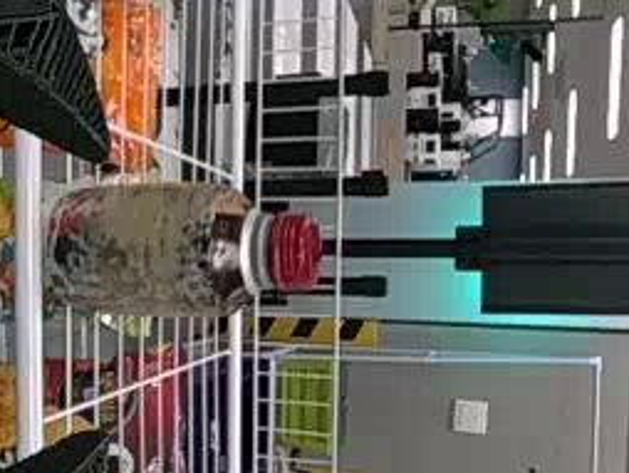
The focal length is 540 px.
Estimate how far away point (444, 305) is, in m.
2.027
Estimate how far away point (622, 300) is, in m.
1.303
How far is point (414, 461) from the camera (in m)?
2.093
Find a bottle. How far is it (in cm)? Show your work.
Position in the image: (169, 251)
Edges: (45, 250), (320, 250)
Span in the image = 320 - 45 = 275 px
Actual span ~ 13.2 cm
Depth = focal length * actual span / span in the image = 540 * 13.2 / 275 = 25.9 cm
